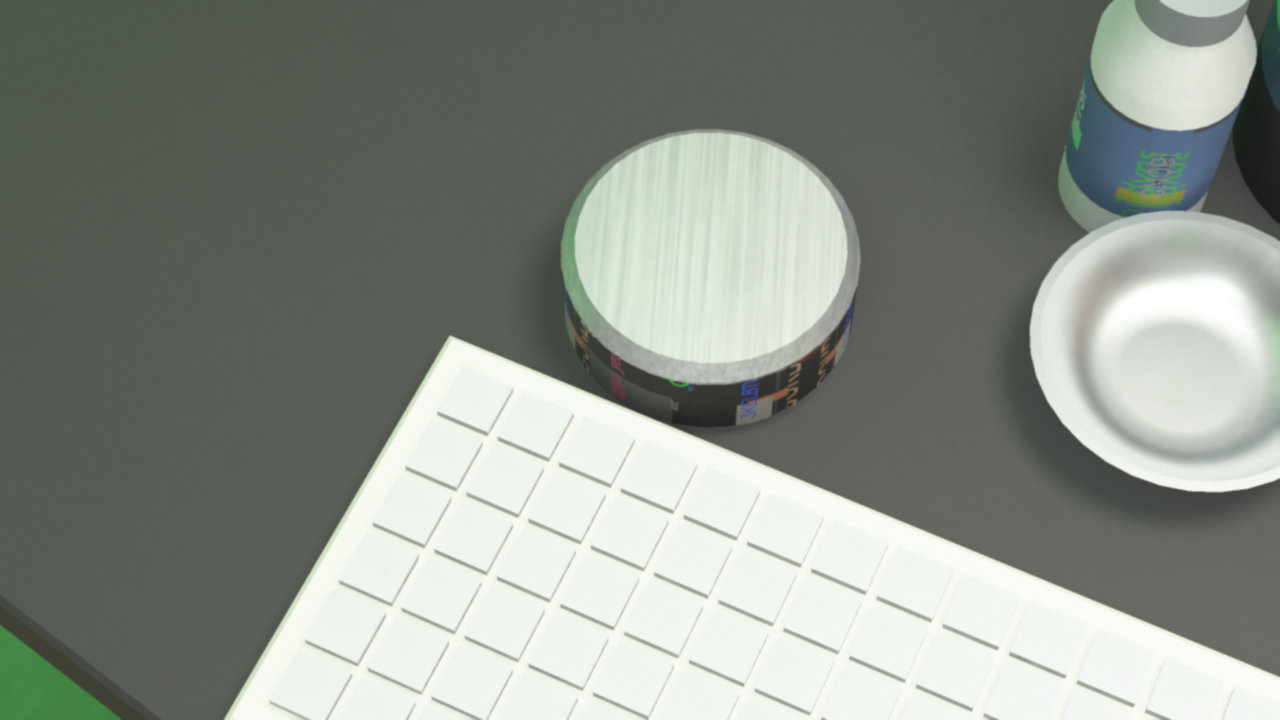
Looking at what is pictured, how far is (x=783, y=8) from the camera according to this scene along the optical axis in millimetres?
750

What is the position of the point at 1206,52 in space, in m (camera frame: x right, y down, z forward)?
(0.152, -0.083, 0.634)

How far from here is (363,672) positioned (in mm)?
624

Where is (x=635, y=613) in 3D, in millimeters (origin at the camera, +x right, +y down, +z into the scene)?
(-1, 68, 629)

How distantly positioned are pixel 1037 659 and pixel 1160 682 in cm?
3.2

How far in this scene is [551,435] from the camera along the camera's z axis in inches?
25.82

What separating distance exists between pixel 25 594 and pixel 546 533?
0.145m

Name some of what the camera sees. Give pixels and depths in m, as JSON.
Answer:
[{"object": "can", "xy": [709, 278], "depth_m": 0.660}]

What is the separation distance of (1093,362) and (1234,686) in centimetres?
10.7

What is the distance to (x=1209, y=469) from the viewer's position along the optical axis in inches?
25.99

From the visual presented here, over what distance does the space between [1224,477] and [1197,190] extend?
8.9 centimetres

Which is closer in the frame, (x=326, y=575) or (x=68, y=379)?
(x=326, y=575)

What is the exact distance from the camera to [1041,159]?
0.721 meters

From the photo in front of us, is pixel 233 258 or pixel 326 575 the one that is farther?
pixel 233 258

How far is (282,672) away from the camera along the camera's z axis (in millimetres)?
624

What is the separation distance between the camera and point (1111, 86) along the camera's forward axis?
652 millimetres

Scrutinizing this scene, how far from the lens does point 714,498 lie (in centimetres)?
64.6

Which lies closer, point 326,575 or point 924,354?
point 326,575
